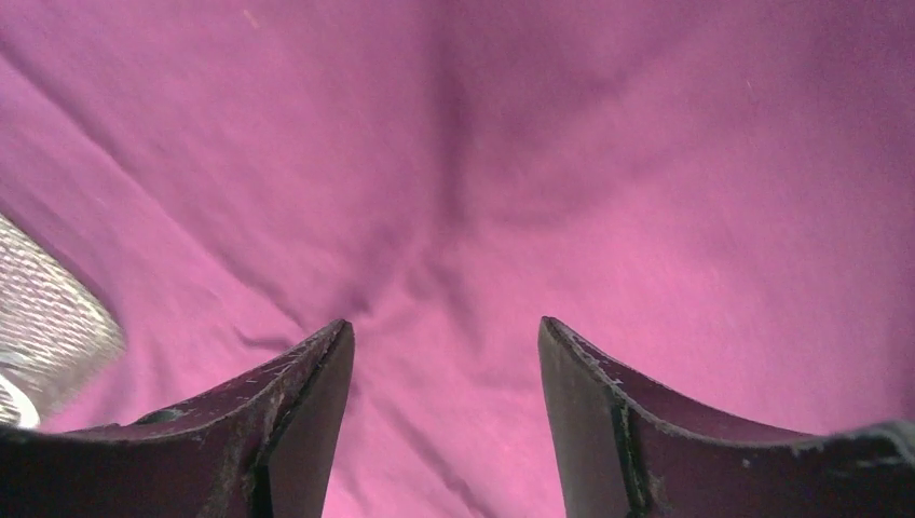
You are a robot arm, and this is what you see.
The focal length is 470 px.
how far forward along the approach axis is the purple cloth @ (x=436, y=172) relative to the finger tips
about 71 mm
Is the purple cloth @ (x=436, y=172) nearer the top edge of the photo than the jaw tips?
yes
